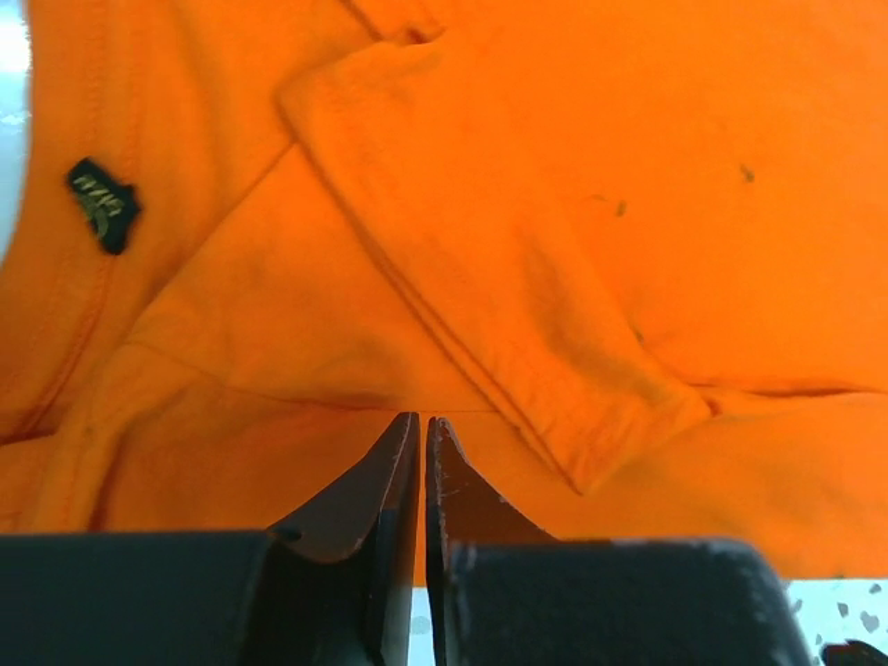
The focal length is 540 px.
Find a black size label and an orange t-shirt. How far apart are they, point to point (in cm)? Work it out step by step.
Black size label: pixel (108, 204), depth ~ 12.4 cm
Orange t-shirt: pixel (580, 229), depth ~ 18.9 cm
Difference across the image ~ 12.4 cm
Depth difference = 18.9 - 12.4 = 6.5 cm
Distance = sqrt(difference across the image**2 + depth difference**2) = sqrt(12.4**2 + 6.5**2) = 14.0 cm
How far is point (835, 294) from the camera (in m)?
0.25
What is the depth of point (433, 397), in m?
0.18
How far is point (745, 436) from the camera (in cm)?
24.7
